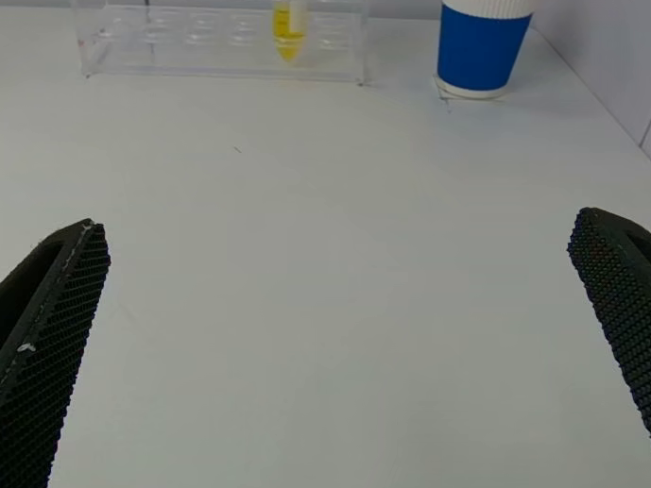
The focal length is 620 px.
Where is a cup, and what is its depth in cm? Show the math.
Pixel: (487, 8)
Opposite edges: (441, 26), (525, 32)
Apparent size = sqrt((525 - 441)^2 + (32 - 26)^2) = 84 px
True size ≈ 6.3 cm
Distance = focal length * true size / apparent size = 620 * 6.3 / 84 = 46.5 cm
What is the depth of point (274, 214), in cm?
36.9
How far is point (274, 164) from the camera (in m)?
0.411
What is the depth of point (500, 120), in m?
0.475
